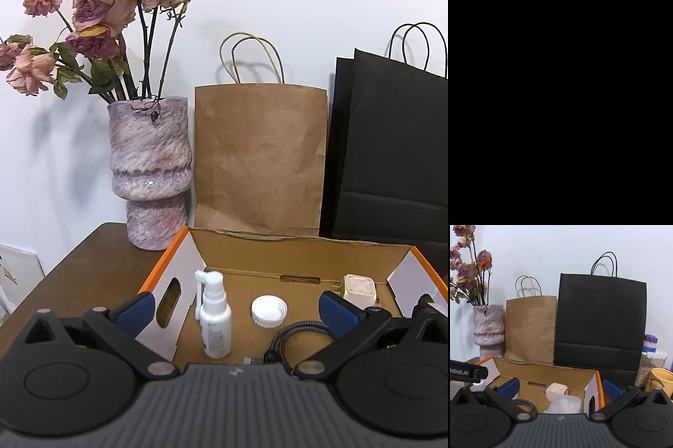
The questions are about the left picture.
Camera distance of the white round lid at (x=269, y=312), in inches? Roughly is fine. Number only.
11

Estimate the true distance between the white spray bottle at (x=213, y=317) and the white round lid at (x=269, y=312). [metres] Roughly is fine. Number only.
0.09

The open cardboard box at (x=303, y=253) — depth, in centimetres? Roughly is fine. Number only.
34

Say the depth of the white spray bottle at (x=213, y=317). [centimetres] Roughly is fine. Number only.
21

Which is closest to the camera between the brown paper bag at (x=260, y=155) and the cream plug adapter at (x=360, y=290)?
cream plug adapter

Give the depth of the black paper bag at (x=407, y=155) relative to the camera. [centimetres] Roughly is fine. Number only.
29

